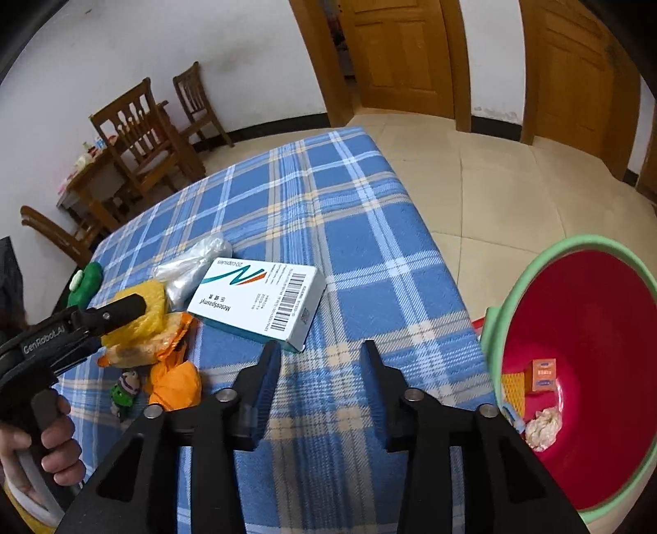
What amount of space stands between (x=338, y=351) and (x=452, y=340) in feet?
0.208

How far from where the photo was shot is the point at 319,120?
5.287ft

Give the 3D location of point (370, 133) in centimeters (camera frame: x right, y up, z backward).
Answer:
(31.1, 95.6, -142.8)

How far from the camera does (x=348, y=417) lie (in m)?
0.115

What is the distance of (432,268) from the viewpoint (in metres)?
0.150

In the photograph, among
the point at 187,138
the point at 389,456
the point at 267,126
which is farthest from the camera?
the point at 267,126

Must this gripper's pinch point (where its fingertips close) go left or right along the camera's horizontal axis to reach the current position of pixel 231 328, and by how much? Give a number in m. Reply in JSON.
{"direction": "left", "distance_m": 0.059}

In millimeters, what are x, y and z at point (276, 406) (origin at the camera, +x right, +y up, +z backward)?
(-26, -70, -129)

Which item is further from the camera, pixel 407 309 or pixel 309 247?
pixel 309 247

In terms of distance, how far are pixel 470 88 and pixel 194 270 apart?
1.669 m

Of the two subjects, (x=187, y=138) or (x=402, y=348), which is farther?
(x=187, y=138)

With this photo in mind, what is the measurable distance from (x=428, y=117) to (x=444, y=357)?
1897 mm

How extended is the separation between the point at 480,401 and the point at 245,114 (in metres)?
2.304

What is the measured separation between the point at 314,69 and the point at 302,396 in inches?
72.46

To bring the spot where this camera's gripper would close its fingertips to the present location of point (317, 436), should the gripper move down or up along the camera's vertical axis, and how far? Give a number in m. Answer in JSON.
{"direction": "down", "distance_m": 0.043}

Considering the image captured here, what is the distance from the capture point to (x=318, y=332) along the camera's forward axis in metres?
0.148

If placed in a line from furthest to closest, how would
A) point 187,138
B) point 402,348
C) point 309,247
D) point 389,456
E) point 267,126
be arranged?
point 267,126 > point 187,138 > point 309,247 > point 402,348 > point 389,456

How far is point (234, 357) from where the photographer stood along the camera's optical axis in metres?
0.154

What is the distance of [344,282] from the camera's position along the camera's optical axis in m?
0.163

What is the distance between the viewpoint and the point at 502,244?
29.59 inches

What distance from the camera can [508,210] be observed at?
82.4cm

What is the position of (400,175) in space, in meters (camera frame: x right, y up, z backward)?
(0.372, 0.502, -1.100)

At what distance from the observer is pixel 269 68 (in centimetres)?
131.3

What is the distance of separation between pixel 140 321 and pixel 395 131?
168.6 centimetres

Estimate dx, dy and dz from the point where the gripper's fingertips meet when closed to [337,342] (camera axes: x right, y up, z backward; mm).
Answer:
(7, 2, -12)

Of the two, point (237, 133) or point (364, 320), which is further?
point (237, 133)

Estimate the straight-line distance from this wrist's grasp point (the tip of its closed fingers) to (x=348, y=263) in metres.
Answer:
0.066
